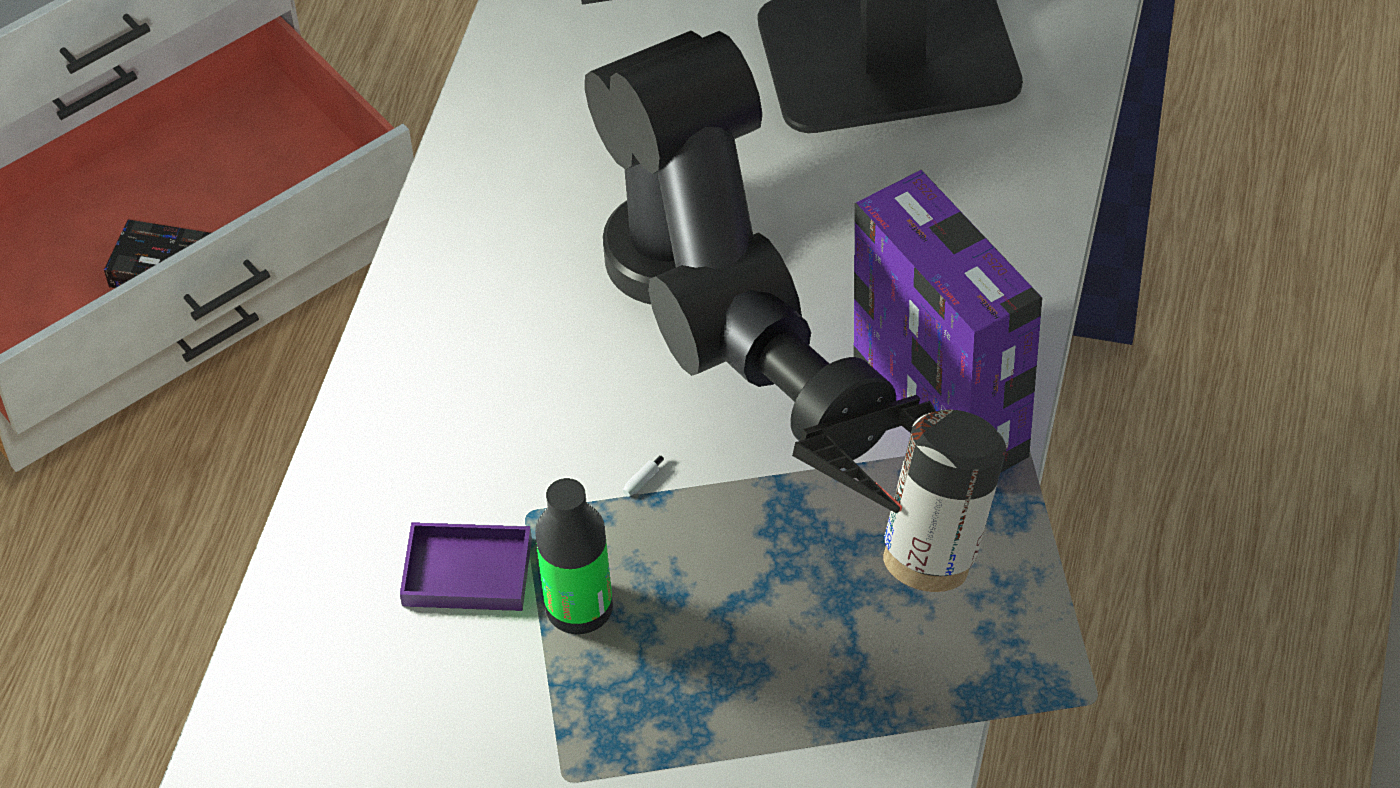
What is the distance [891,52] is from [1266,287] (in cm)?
120.8

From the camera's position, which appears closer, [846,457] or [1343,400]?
[846,457]

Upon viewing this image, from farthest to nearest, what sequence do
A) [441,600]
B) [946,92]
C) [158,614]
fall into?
[158,614]
[946,92]
[441,600]

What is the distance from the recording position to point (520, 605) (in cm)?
235.0

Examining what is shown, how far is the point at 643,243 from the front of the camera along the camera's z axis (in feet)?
8.280

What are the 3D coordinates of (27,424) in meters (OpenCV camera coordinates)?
(-0.750, 0.034, 3.327)

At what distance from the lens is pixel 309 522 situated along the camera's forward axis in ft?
7.934

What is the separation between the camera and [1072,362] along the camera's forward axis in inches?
144.99

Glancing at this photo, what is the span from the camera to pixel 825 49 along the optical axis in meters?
2.716

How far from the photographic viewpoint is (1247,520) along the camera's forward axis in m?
3.525

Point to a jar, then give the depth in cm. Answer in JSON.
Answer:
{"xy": [943, 499], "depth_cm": 214.8}

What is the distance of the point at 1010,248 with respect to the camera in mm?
2573

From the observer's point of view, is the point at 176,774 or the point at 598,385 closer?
the point at 176,774

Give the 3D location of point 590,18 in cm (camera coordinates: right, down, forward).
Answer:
(-10.2, -34.8, 276.7)

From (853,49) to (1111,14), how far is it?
0.799 feet

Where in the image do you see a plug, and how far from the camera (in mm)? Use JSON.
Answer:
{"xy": [642, 476], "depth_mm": 2421}

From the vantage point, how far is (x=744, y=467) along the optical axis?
2.437 metres

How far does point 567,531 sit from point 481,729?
0.568 ft

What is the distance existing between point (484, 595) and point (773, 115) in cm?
57.9
